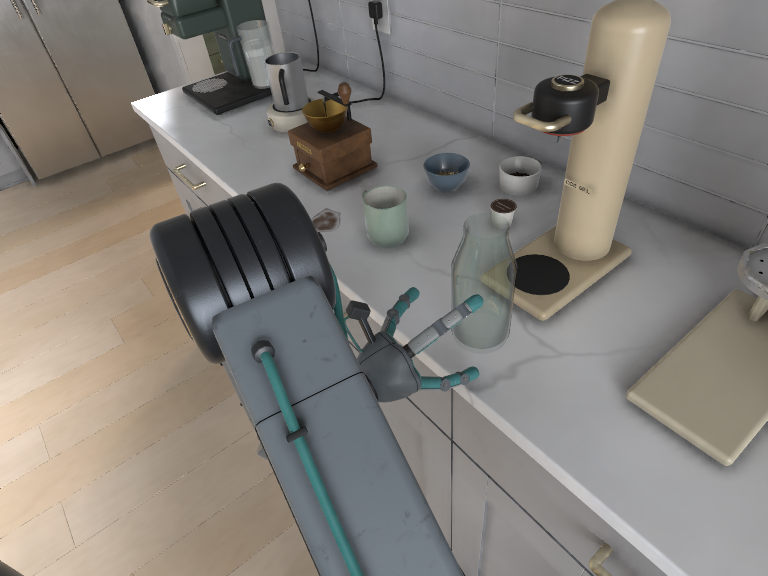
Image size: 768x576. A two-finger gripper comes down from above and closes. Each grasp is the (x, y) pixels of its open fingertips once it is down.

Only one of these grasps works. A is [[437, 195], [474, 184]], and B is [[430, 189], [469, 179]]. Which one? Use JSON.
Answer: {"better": "B", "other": "slips"}

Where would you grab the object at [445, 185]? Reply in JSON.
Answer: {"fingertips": [[429, 189], [471, 182]]}

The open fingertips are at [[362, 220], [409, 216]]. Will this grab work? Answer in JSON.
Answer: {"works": true}

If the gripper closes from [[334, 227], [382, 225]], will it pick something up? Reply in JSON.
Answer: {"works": false, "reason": "finger_hits_object"}

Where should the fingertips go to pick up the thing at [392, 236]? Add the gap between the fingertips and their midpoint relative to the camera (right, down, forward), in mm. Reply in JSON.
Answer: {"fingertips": [[363, 221], [410, 215]], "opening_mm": 90, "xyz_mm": [6, -130, 966]}

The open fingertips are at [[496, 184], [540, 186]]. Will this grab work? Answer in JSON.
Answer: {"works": true}

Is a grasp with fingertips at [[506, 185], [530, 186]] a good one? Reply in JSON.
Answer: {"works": false, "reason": "too_narrow"}

